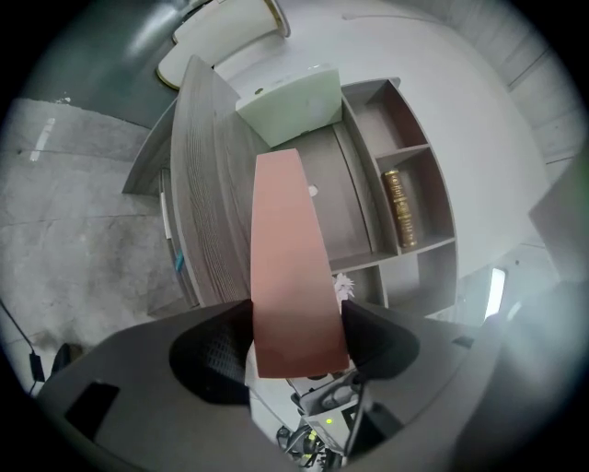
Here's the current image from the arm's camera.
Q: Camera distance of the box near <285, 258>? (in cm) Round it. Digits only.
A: 10
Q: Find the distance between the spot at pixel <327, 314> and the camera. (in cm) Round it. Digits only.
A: 8
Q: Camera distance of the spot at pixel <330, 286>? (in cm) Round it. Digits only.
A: 9
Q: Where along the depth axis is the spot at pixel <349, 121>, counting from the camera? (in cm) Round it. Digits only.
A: 39
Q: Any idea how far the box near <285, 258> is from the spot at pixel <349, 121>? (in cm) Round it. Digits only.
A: 55
